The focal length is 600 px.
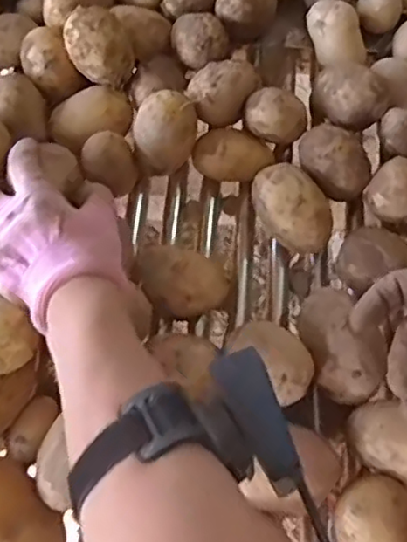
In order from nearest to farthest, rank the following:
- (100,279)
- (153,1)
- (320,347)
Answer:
(100,279), (320,347), (153,1)

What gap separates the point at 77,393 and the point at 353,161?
0.264 metres

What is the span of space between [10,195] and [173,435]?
215 millimetres

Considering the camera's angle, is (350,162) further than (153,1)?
No

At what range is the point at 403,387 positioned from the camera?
372 mm

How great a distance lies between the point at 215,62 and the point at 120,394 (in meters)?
0.287

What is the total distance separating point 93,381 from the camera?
0.329 meters

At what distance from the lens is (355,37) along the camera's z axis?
1.617ft

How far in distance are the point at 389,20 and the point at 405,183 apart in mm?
164

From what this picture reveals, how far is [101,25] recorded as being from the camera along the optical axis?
0.466 m

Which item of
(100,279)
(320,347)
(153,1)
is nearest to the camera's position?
(100,279)

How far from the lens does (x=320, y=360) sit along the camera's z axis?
1.464ft

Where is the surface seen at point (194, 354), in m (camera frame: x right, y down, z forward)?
(-0.005, 0.056, 0.456)

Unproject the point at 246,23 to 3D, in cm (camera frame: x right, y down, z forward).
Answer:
(3.7, -21.5, 49.0)

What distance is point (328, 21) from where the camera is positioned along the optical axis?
0.485m

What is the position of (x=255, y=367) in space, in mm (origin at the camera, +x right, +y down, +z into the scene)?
(30, 50, 351)

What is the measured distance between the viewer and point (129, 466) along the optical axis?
0.970ft

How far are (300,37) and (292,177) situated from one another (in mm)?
166

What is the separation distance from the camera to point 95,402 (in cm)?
32.2

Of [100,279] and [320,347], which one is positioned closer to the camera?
[100,279]

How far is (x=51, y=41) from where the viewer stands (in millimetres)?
490

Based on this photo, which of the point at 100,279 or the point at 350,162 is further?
the point at 350,162

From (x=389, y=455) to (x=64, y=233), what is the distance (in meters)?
0.261
